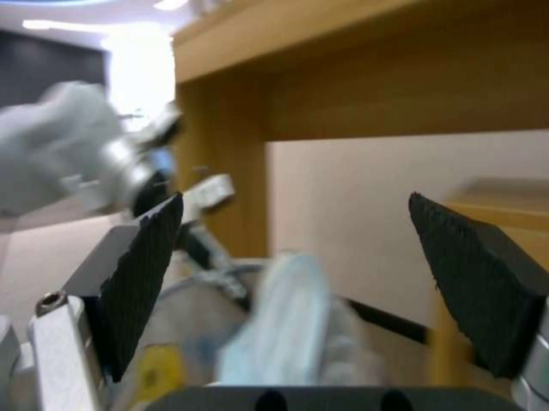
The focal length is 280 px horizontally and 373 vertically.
In this image, the depth of the spot at column 347, row 197 is roughly 46.5 inches.
The distance between the lens and the spot at column 350, row 121 is 29.6 inches.
Along the camera's viewing axis, the spot at column 203, row 152 is 34.2 inches out.
The spot at column 279, row 128 lies at roughly 36.7 inches from the camera.
The spot at column 439, row 192 appears at a camera distance of 37.2 inches.
Seen from the camera, the spot at column 335, row 169 lies at a depth of 47.4 inches.
